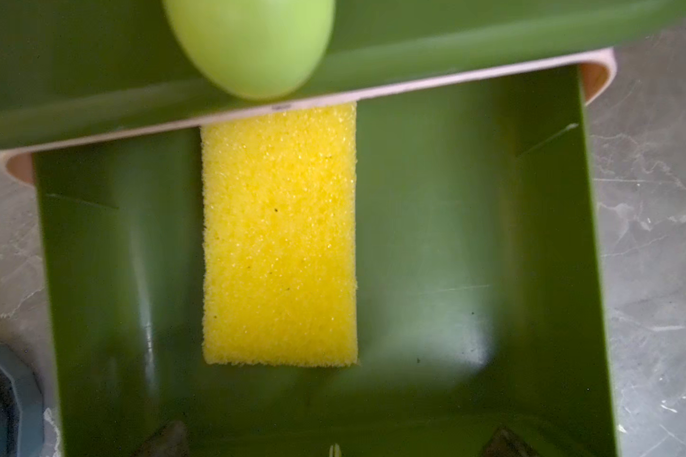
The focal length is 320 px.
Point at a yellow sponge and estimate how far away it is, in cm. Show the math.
Pixel: (280, 287)
Endpoints: (204, 235), (354, 234)
Span in the image = sqrt((354 - 204)^2 + (235 - 234)^2) = 150 px
True span ≈ 6.6 cm
Distance from the camera = focal length * true span / span in the image = 320 * 6.6 / 150 = 14.1 cm
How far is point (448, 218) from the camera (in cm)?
15.3
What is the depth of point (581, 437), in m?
0.123
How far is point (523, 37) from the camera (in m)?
0.068
